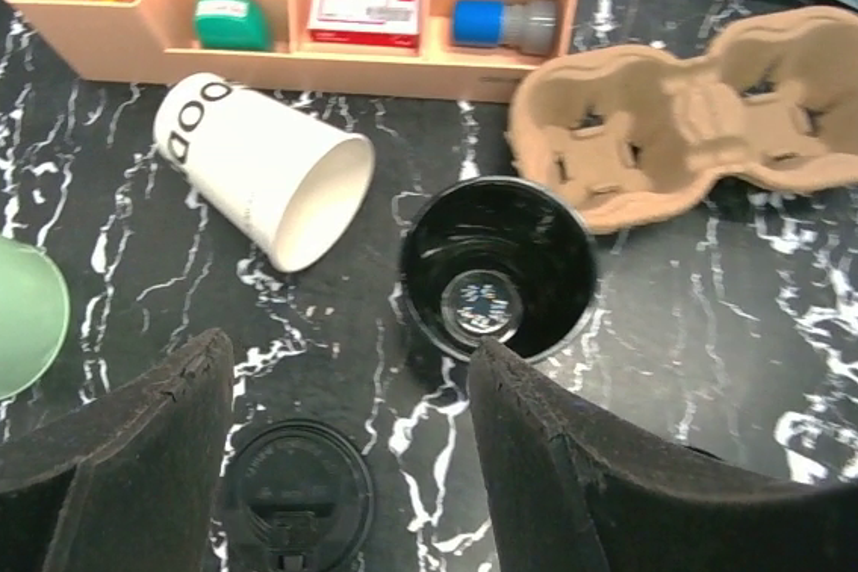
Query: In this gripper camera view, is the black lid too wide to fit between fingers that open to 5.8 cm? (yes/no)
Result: yes
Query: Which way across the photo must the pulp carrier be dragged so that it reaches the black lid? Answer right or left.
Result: left
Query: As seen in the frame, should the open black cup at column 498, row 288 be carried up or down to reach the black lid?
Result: down
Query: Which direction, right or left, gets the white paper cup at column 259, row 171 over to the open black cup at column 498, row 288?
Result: right
